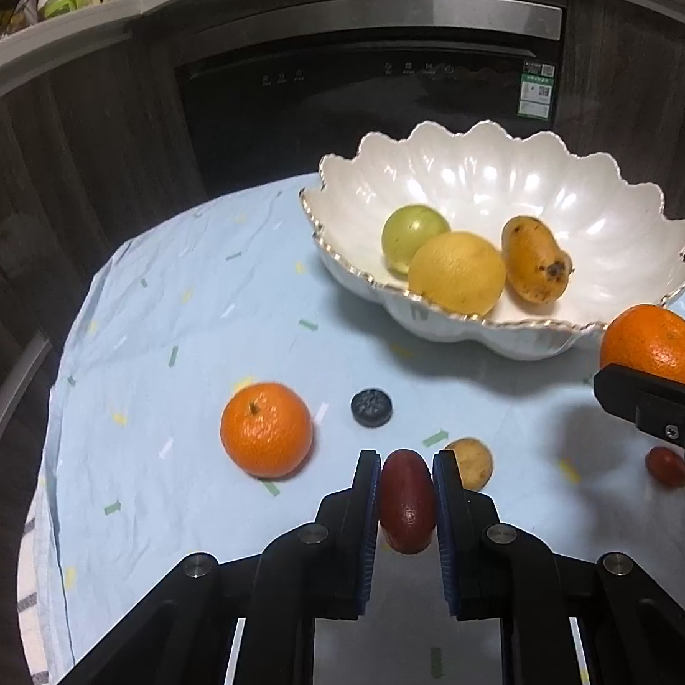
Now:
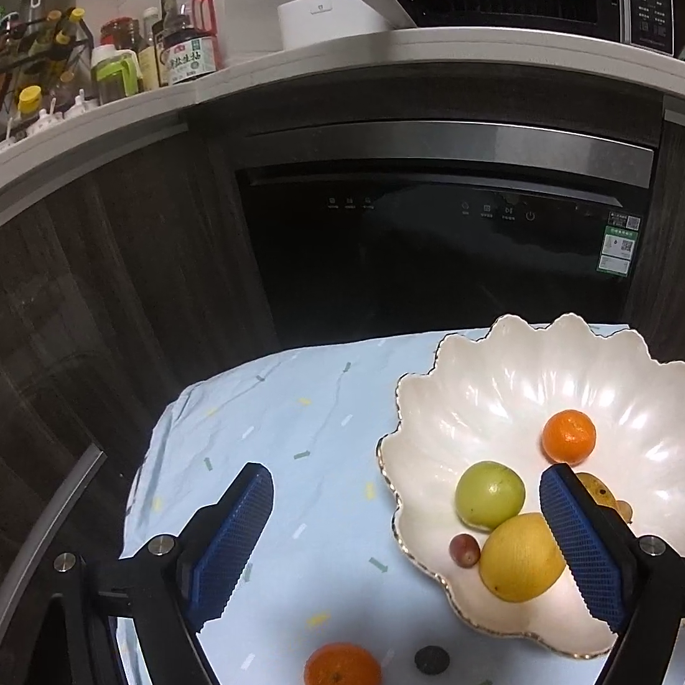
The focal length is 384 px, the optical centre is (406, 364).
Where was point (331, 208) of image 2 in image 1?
[264, 86]
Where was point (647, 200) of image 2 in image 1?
[560, 51]
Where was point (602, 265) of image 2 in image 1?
[522, 110]
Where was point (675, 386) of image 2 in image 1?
[598, 173]
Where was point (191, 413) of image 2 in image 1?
[132, 251]
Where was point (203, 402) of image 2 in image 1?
[142, 244]
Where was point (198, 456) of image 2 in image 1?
[135, 280]
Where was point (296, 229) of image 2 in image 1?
[232, 112]
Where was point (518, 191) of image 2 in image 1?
[437, 48]
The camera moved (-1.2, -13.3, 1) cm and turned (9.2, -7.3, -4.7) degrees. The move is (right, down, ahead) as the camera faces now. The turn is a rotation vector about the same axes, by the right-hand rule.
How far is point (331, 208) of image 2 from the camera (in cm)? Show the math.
In image 1: (264, 86)
Lens distortion: too large to triangulate
Depth ≈ 50.8 cm
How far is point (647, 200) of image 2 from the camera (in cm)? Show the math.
In image 1: (560, 51)
Lens distortion: too large to triangulate
Depth ≈ 36.1 cm
